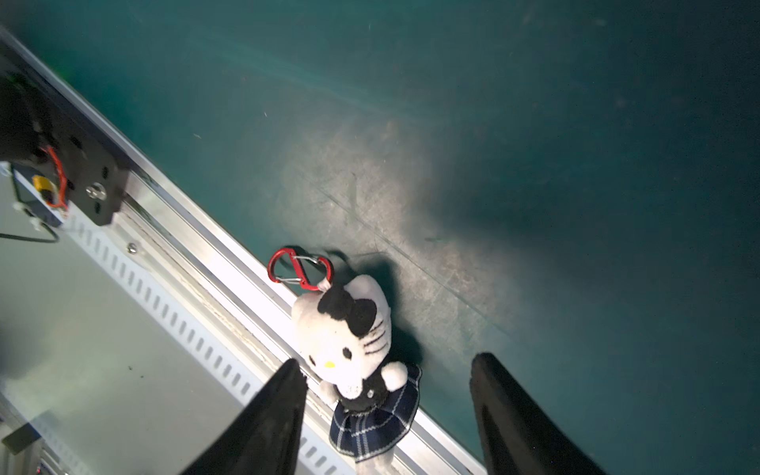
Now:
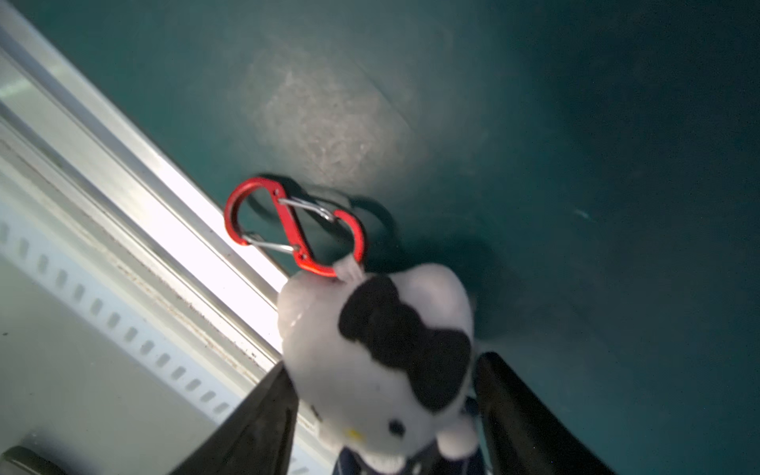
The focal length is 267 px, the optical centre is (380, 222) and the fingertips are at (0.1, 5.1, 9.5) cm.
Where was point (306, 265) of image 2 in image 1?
[305, 287]
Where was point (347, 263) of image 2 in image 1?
[324, 281]
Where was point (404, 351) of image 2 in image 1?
[343, 310]
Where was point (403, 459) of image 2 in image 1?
[361, 384]
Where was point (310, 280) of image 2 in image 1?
[307, 295]
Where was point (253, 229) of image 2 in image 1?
[281, 274]
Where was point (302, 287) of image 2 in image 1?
[303, 298]
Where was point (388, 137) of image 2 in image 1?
[339, 219]
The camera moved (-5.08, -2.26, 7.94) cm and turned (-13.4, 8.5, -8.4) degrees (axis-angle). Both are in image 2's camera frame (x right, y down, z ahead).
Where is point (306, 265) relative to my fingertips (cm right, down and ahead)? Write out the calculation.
In image 1: (305, 287)
Lens distortion: small, but non-square pixels can throw off triangulation
Depth by eye ≈ 8.6 cm
Right of the camera = (x − centre x) × depth / focal length = (306 − 380) × 8.6 / 267 = -2.4 cm
Down from the camera = (y − centre y) × depth / focal length = (265 − 222) × 8.6 / 267 = 1.4 cm
From the fingertips = (right, down, depth) − fingertips = (-2.4, 1.4, 8.6) − (0.1, 5.1, 9.5) = (-2.5, -3.7, -0.9) cm
Is that point where the fingertips would close? no
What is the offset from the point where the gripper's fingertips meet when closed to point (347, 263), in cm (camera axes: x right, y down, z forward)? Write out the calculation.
In image 1: (324, 281)
Lens distortion: small
Corrected for the turn = (324, 281) rotated by (13.4, -8.5, 8.4) degrees = (279, 207)
Parallax in x = 279 − 347 = -68 px
Pixels from centre = 279 − 380 = -101 px
Depth = (focal length × move right − pixels from centre × move ahead) / parallax = (267 × (-5.08) − (-101) × 7.94) / (-68) = (-1356.36 − (-801.94)) / (-68) = -554.42 / (-68) = 8.2 cm
Right of the camera = (x − centre x) × depth / focal length = (347 − 380) × 8.2 / 267 = -1.0 cm
Down from the camera = (y − centre y) × depth / focal length = (263 − 222) × 8.2 / 267 = 1.3 cm
From the fingertips = (right, down, depth) − fingertips = (-1.0, 1.3, 8.2) − (0.1, 5.1, 9.5) = (-1.1, -3.8, -1.3) cm
Is that point where the fingertips would close? no
